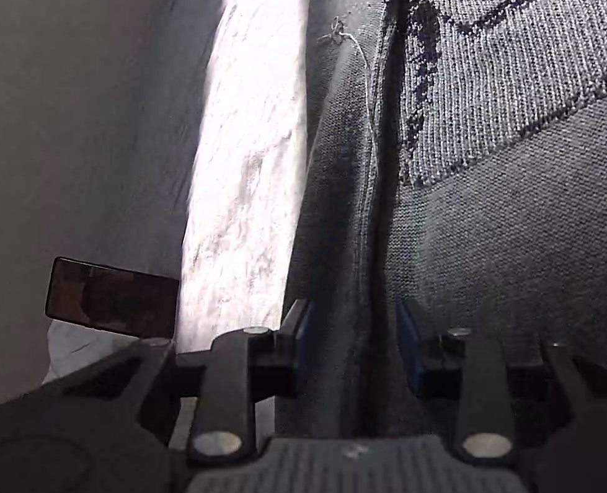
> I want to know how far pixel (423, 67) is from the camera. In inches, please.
6.4in.
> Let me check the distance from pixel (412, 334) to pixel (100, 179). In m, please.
1.583m.
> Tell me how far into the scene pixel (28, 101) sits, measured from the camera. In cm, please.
140.2cm.
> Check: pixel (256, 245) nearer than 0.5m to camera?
Yes.
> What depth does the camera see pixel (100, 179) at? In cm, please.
148.5cm.
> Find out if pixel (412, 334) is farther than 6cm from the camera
Yes.
